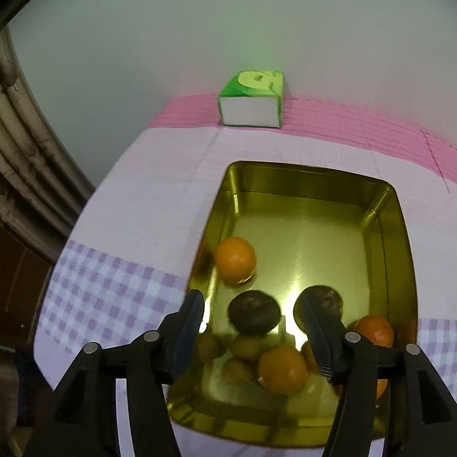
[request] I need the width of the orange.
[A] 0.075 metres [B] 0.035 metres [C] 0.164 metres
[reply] B
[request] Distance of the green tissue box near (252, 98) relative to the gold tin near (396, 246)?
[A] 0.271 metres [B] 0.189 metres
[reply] A
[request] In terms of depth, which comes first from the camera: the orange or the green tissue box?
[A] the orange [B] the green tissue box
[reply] A
